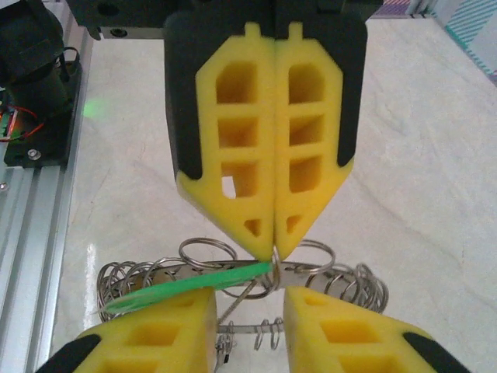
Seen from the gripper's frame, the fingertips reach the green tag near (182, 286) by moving 1.8 cm left, 1.3 cm up and 0.7 cm back.
